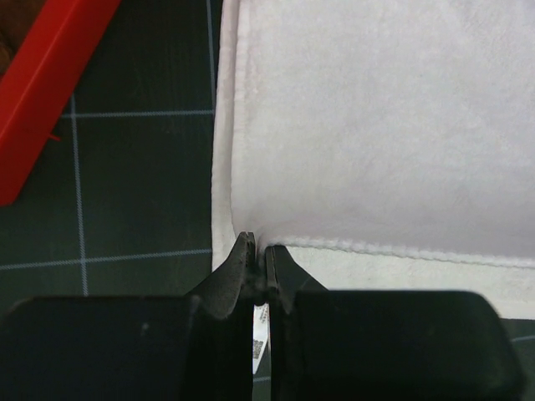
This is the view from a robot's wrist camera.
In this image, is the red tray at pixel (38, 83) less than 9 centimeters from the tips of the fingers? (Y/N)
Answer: N
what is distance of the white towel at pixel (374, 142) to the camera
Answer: 25.9 centimeters
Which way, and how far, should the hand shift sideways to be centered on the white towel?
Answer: right: 8.8 centimeters
